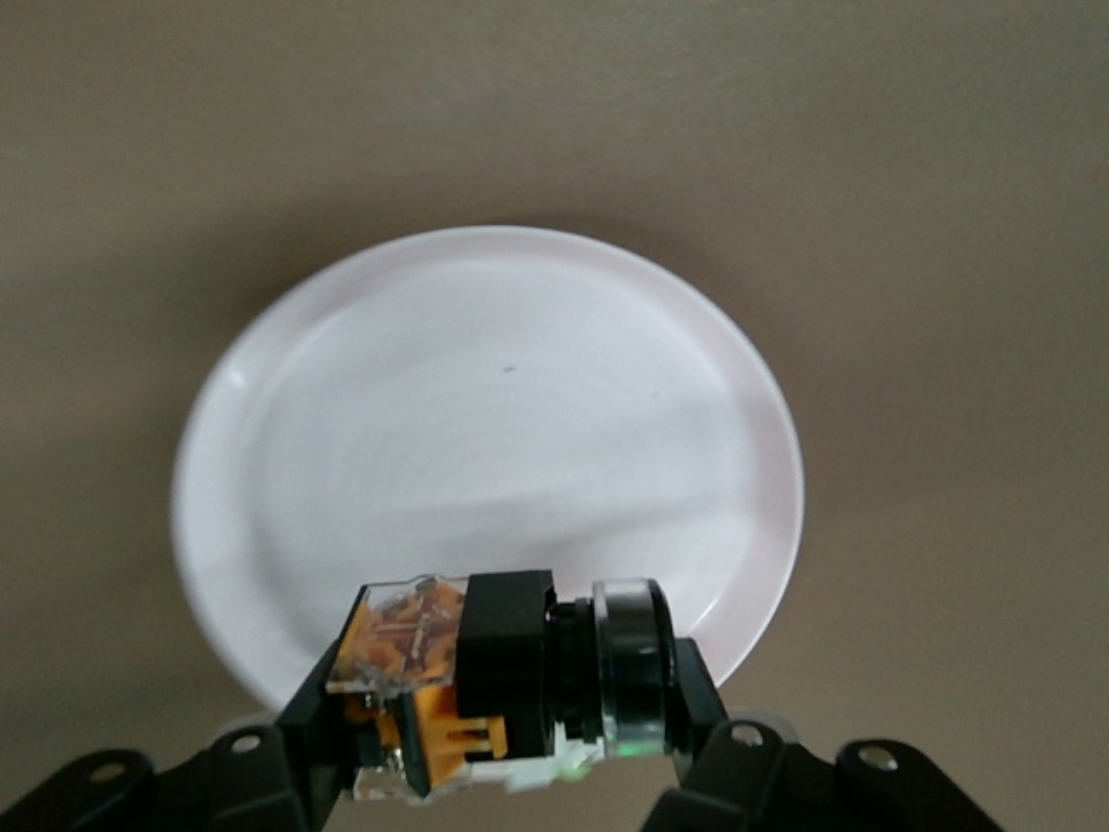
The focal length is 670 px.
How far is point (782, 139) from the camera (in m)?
0.187
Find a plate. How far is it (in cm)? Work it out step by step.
Location: (468, 399)
Edge pixels: (176, 477), (795, 443)
Apparent size = √((795 − 176)² + (477 − 443)²) = 620 px
Actual size ≈ 17.7 cm
Depth = focal length × actual size / apparent size = 670 × 17.7 / 620 = 19.1 cm
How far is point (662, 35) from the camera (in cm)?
17.5
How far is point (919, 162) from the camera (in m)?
0.192
